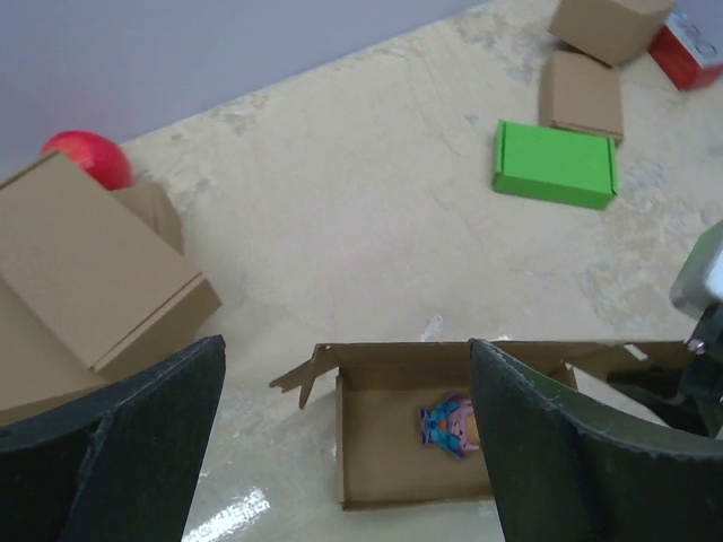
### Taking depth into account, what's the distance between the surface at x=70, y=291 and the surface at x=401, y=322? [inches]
10.4

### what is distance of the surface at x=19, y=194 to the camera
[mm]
331

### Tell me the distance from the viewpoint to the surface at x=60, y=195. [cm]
33.1

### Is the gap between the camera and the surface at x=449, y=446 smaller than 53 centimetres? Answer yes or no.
Yes

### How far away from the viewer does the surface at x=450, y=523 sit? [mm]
341

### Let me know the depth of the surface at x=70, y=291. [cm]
29.6

